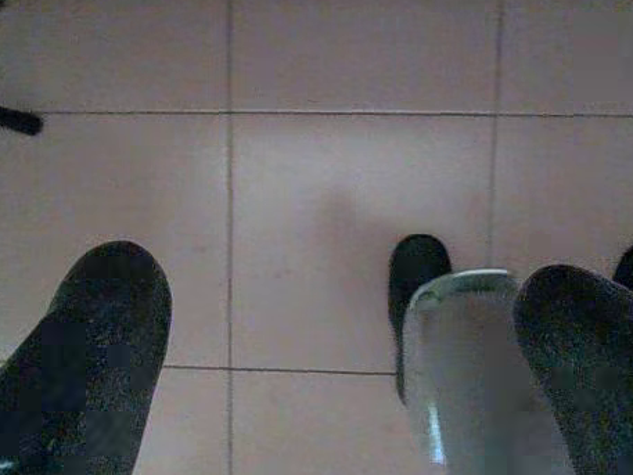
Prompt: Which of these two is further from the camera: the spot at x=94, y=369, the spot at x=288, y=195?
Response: The more distant is the spot at x=288, y=195.

